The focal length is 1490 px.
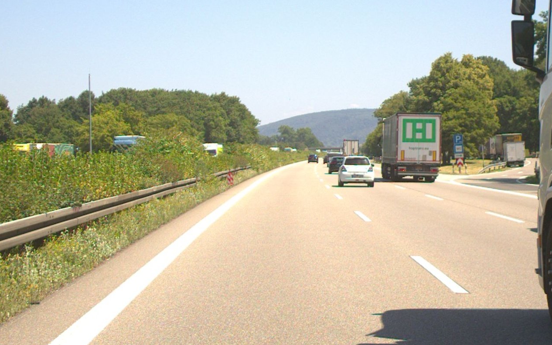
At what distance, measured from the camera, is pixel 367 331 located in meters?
12.8

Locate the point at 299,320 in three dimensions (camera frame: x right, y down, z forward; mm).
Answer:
(217, 1340, 13660)

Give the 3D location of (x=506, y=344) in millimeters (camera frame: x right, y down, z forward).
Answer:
(1862, 1376, 12037)

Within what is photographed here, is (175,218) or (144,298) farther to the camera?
(175,218)

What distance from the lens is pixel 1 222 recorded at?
1586 centimetres

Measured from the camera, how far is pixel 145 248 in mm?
23400

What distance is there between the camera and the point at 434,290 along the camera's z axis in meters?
16.7

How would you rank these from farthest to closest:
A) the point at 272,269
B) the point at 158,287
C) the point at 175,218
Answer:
the point at 175,218, the point at 272,269, the point at 158,287

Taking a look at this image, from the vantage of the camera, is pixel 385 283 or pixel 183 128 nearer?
pixel 385 283

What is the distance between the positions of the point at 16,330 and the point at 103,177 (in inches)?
499

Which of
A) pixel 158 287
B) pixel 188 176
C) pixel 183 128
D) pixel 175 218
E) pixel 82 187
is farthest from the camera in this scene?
pixel 183 128

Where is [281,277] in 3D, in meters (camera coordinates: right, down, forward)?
(0.06, 1.28, 18.39)

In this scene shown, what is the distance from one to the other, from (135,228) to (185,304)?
36.7ft

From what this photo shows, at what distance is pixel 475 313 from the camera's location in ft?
47.4

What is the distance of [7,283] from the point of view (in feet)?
47.8

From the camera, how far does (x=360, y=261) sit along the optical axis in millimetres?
21225

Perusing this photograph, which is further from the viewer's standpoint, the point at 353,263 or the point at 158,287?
the point at 353,263

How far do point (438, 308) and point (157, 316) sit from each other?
2.86 metres

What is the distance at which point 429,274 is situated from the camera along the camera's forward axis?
62.0ft

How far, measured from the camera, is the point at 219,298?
15572 mm

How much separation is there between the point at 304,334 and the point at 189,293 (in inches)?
155

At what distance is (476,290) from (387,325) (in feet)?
11.5

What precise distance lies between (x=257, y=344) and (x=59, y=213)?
8.76m
